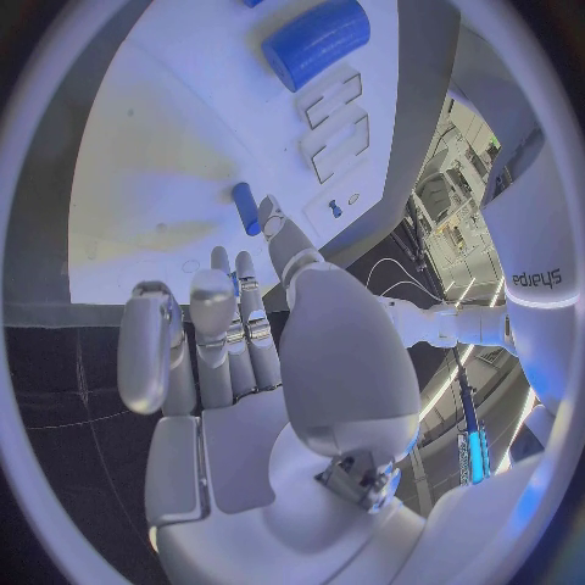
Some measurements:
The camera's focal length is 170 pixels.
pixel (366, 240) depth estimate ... 0.533 m.
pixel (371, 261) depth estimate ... 0.741 m.
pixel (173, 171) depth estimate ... 0.093 m.
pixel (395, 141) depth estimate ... 0.177 m.
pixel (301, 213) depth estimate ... 0.224 m.
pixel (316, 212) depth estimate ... 0.239 m.
